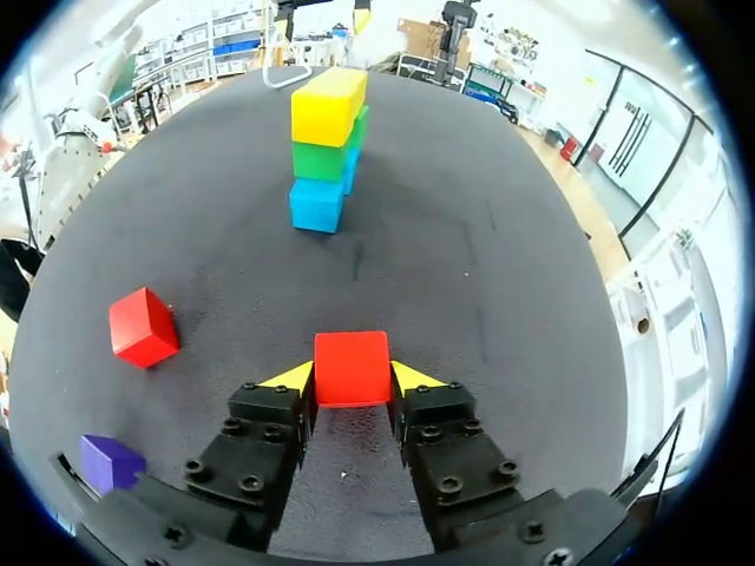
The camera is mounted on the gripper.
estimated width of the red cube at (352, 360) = 2.9cm
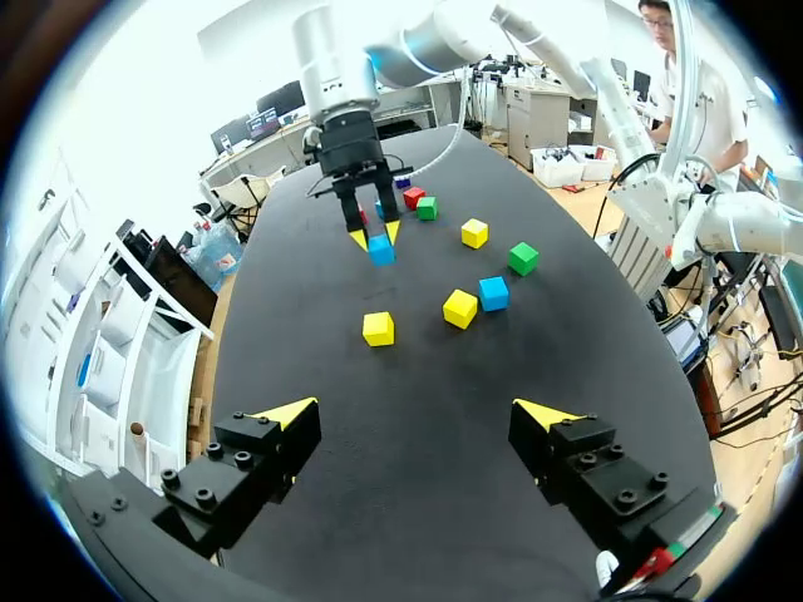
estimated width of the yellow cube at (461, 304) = 3.5cm
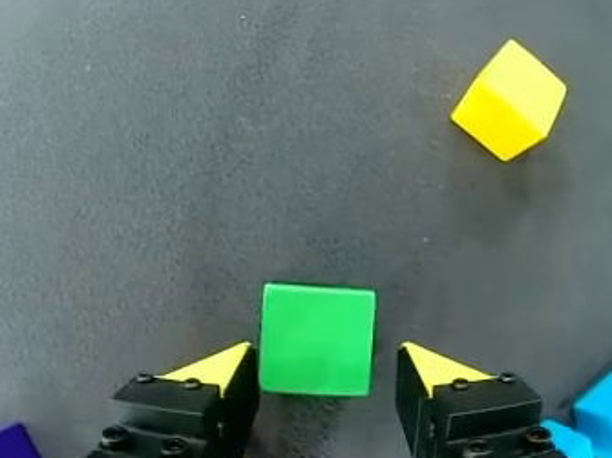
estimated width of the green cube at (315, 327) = 2.9cm
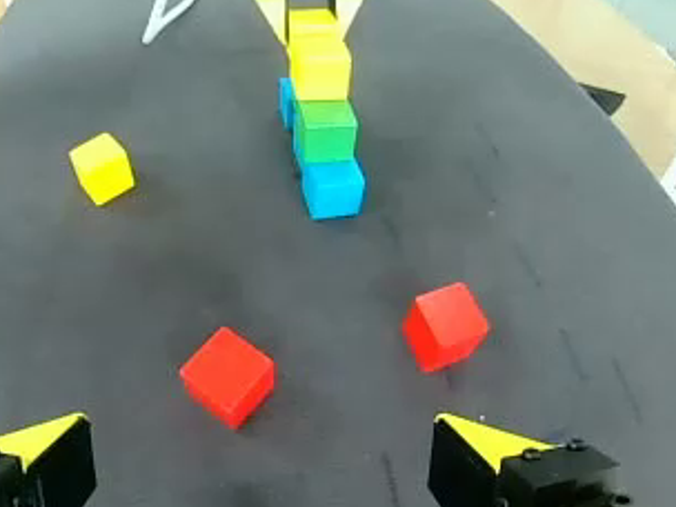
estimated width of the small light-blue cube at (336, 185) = 3.7cm
